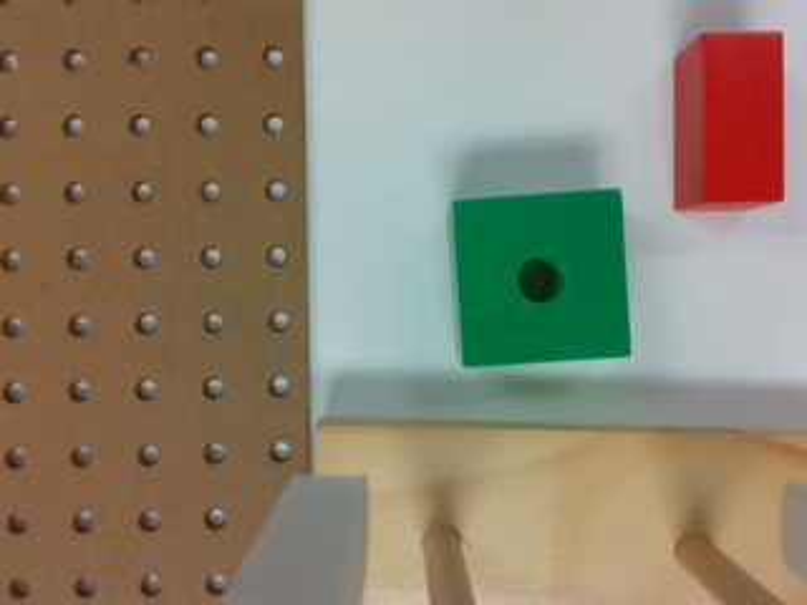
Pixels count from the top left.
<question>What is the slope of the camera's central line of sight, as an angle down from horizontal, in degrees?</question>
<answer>89</answer>
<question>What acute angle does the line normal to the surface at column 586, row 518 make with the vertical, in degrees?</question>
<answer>2</answer>
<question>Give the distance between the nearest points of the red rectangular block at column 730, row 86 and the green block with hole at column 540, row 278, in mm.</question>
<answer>28</answer>
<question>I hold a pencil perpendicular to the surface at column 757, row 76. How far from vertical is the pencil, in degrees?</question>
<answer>1</answer>
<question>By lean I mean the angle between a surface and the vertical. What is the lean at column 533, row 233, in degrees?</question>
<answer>89</answer>
